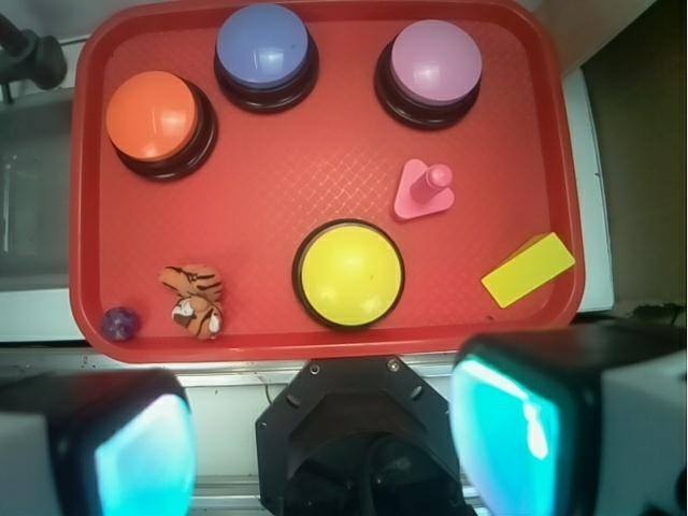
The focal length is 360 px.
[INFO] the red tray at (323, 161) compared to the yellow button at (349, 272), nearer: yellow button
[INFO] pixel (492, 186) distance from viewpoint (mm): 292
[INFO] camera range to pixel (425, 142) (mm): 291
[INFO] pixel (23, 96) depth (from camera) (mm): 284
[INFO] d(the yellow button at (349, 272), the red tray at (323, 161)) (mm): 99
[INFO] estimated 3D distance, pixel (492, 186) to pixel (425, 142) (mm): 68
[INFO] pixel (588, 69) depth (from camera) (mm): 306
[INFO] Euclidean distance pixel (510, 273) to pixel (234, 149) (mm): 242
